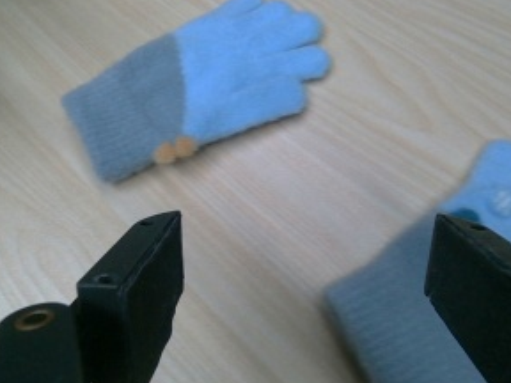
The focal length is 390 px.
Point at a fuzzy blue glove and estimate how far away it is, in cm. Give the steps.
Location: (212, 80)
Opposite edges: (85, 144), (320, 27)
Apparent size = sqrt((320 - 85)^2 + (144 - 27)^2) = 263 px
True size: about 13.2 cm
Depth = focal length * true size / apparent size = 390 * 13.2 / 263 = 19.6 cm
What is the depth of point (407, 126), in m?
0.186
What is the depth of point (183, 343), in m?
0.154
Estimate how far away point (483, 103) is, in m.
0.188
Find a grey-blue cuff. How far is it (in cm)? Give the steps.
Location: (125, 109)
Opposite edges: (81, 137), (183, 86)
Apparent size = sqrt((183 - 81)^2 + (137 - 86)^2) = 114 px
True size: about 5.3 cm
Depth = focal length * true size / apparent size = 390 * 5.3 / 114 = 18.1 cm
